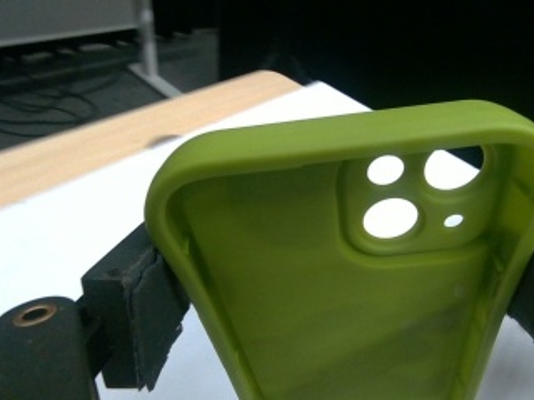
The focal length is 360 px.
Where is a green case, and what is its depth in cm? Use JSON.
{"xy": [349, 314], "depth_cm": 9.0}
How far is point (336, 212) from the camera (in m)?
0.073
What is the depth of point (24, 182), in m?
0.324
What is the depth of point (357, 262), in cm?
8.1
